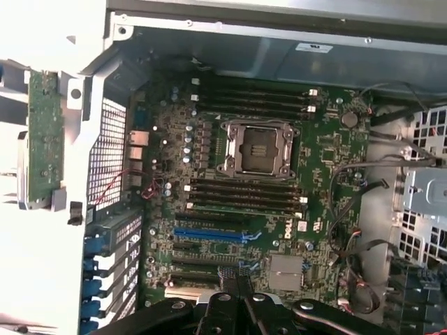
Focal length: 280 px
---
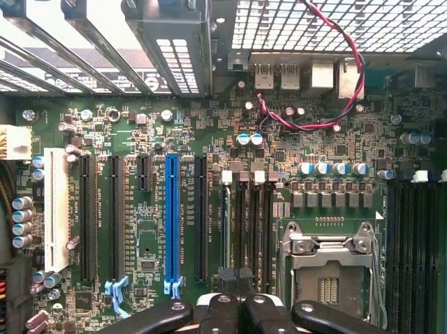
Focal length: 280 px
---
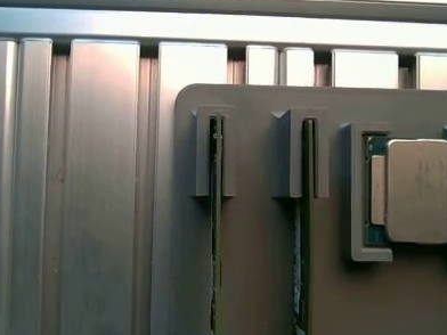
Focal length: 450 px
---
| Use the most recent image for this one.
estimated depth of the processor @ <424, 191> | 19 cm |
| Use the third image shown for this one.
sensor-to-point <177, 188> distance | 20 cm |
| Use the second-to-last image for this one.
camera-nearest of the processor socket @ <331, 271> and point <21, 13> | point <21, 13> |
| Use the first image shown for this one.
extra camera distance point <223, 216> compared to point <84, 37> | 15 cm |
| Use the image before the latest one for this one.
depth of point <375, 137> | 20 cm |
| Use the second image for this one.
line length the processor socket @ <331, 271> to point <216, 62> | 17 cm |
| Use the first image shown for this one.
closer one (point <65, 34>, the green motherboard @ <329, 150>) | point <65, 34> |
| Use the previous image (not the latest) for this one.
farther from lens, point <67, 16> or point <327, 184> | point <327, 184> |
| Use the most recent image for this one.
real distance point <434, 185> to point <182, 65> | 12 cm |
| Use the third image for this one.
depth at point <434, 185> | 19 cm |
